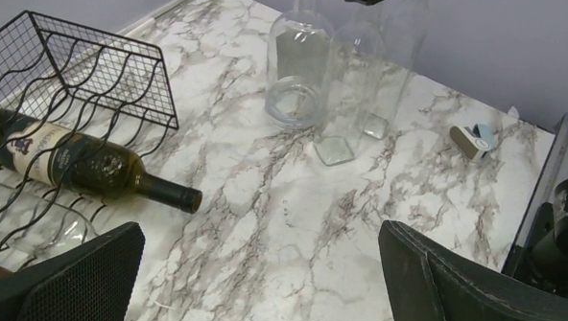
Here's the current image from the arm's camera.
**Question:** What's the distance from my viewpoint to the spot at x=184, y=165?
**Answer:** 582 mm

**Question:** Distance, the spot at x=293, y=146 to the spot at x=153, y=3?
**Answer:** 442 mm

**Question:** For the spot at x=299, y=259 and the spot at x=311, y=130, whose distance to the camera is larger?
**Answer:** the spot at x=311, y=130

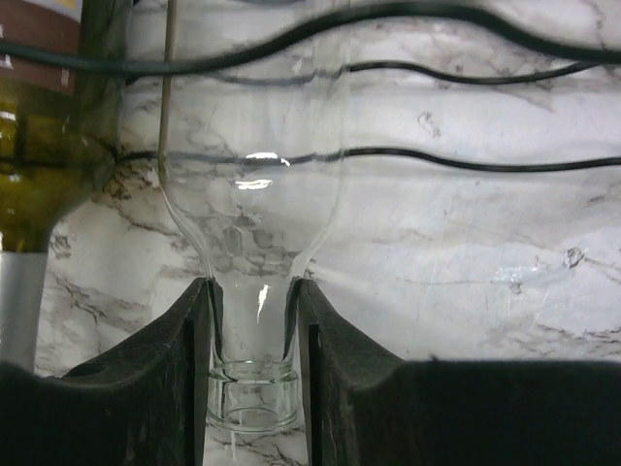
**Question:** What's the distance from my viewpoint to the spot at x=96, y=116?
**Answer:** 149 mm

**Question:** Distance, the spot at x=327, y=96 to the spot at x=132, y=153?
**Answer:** 97 mm

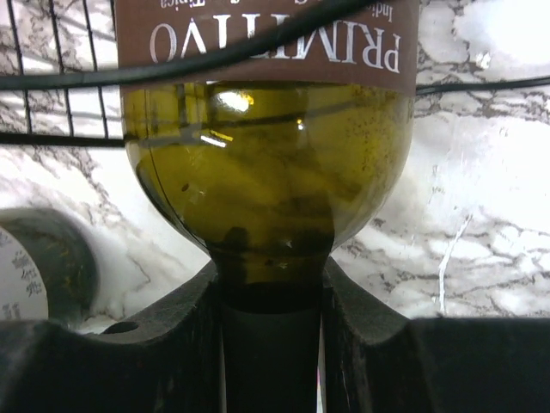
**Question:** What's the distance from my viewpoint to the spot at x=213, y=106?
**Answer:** 81 mm

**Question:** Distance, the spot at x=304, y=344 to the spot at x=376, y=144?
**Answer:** 62 mm

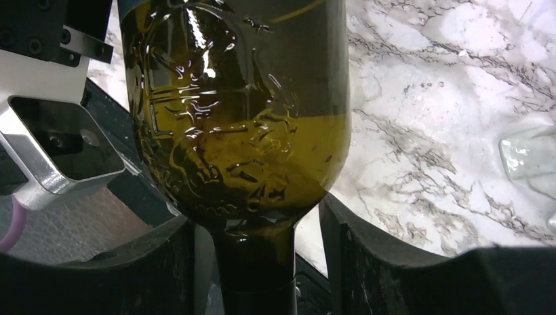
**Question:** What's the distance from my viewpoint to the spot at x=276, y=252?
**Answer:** 104 mm

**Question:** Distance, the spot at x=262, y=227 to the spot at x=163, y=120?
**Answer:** 45 mm

